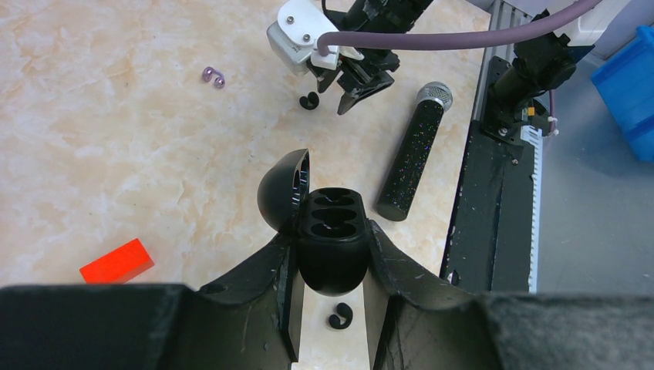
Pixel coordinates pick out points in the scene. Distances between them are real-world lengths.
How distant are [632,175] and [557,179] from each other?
0.18 m

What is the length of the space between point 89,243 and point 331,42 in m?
0.29

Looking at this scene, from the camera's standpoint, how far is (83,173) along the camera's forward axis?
13.34 inches

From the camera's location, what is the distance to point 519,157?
0.52 m

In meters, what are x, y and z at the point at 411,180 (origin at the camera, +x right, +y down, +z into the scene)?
(0.097, -0.005, 0.408)

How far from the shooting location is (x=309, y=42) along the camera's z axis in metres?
0.26

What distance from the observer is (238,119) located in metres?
0.42

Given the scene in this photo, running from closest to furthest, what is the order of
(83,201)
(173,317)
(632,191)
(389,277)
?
(173,317) < (389,277) < (83,201) < (632,191)

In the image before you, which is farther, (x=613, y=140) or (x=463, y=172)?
(x=613, y=140)

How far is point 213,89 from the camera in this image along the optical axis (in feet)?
1.40

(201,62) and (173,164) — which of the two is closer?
(173,164)

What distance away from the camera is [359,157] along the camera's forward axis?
0.44 m

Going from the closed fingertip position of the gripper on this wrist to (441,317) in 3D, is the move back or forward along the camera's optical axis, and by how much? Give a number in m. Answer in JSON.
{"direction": "back", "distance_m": 0.106}

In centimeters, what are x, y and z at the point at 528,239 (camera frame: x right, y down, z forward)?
(27.1, 7.5, 45.6)

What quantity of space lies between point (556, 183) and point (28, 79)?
719 millimetres

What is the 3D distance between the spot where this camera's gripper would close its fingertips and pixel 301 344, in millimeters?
227

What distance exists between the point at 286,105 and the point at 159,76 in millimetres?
161

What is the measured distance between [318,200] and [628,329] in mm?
107

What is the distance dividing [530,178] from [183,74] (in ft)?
1.71

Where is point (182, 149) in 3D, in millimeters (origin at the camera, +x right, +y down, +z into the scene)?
(-172, -40, 380)

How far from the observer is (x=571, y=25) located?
1.359ft

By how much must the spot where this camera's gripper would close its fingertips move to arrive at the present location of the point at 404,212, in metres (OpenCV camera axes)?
(0.084, 0.012, 0.238)

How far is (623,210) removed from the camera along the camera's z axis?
1.761ft

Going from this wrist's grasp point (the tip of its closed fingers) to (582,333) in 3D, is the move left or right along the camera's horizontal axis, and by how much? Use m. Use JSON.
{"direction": "right", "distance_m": 0.024}

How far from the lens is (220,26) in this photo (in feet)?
1.57

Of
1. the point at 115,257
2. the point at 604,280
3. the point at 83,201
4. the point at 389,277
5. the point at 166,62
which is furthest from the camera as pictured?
the point at 604,280

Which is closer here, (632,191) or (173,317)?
(173,317)
